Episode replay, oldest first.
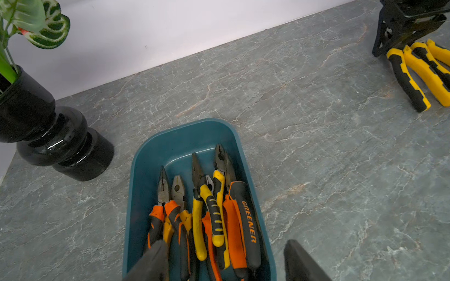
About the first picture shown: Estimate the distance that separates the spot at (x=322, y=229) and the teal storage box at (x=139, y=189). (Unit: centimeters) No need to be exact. around 26 centimetres
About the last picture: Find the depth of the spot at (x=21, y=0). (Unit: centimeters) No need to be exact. around 21 centimetres
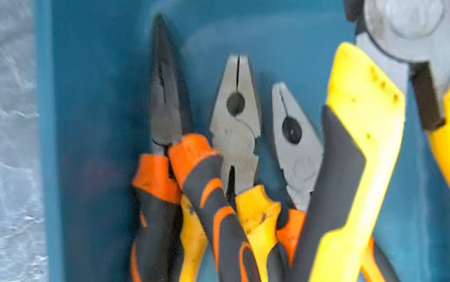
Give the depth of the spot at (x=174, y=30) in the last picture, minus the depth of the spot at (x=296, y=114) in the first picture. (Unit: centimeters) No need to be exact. -14 centimetres
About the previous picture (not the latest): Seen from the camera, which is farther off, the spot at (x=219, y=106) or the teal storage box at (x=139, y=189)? the spot at (x=219, y=106)
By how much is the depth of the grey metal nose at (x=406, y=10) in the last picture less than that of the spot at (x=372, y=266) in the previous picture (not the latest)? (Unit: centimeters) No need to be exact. 14 centimetres
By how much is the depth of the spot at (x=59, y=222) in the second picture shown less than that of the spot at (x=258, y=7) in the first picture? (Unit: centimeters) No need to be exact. 36 centimetres
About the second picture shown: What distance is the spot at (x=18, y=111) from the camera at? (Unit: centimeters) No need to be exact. around 22 centimetres
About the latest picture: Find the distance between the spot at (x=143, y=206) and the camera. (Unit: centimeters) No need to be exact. around 17 centimetres
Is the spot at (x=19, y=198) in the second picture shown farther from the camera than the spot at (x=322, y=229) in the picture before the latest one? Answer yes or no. no
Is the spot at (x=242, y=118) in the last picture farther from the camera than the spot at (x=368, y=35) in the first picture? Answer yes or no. no
